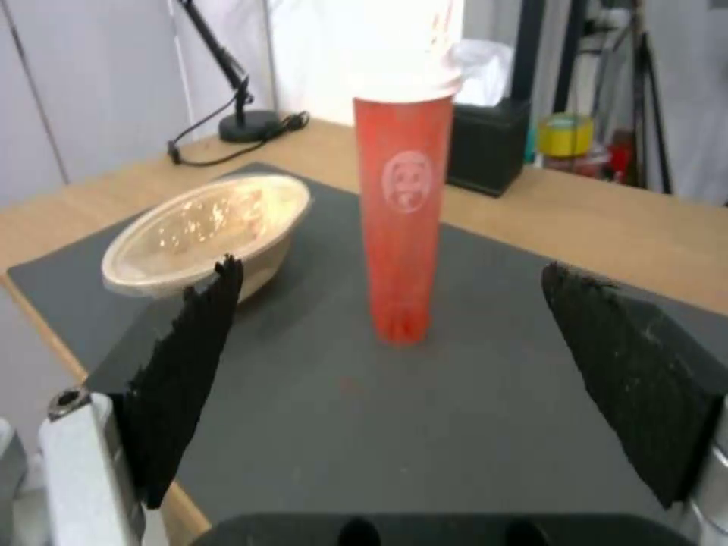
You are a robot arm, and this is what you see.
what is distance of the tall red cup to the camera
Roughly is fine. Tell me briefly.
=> Estimated at 29 centimeters.
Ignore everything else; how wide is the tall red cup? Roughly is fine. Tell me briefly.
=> Approximately 6 centimeters.
